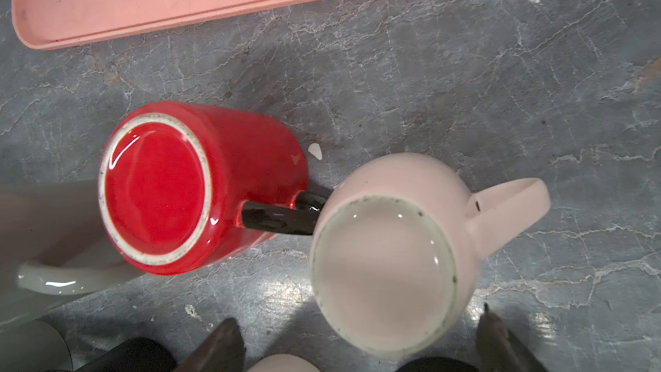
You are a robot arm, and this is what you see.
> Does the red mug located at [201, 169] have a width above 4 cm? (Y/N)
Y
> Which way, right or left, should the red mug located at [201, 169] be shifted to be centred horizontally in the image?
Right
